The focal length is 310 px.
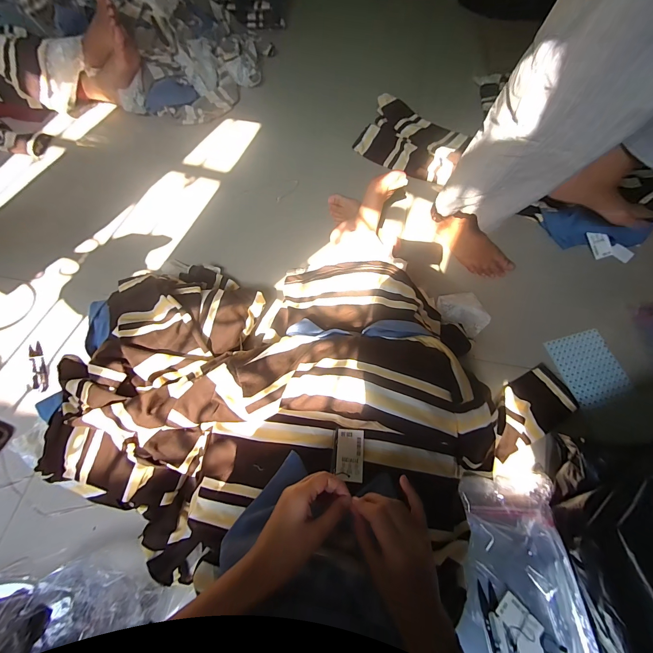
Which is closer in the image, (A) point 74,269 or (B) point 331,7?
(A) point 74,269

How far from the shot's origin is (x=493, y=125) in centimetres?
45.9

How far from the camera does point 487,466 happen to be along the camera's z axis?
0.510 meters

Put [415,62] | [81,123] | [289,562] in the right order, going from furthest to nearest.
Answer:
1. [415,62]
2. [81,123]
3. [289,562]

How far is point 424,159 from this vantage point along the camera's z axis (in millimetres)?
806

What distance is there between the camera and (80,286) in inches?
28.05

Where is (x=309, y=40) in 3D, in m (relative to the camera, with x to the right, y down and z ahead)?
(-0.058, -1.007, 1.084)

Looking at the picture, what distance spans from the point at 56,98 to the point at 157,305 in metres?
0.827

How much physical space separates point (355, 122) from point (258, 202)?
41.1 centimetres

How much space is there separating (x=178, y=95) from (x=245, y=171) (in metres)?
0.334

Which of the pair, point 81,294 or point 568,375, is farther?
point 81,294

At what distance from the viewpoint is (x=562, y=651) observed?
1.437 feet

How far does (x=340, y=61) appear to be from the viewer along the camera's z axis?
1054mm

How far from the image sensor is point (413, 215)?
76.8cm

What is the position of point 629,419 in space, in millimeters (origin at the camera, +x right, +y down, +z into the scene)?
(551, 169, 561)

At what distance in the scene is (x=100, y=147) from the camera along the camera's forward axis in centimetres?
101.3

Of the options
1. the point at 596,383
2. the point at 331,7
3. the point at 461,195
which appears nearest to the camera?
the point at 461,195

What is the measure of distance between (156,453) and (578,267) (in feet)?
3.016

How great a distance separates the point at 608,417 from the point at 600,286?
29.6 cm

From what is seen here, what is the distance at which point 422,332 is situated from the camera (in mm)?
465

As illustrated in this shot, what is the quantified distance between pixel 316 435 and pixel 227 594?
196 millimetres

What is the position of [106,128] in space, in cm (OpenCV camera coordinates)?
(-70.7, -63.4, 98.8)
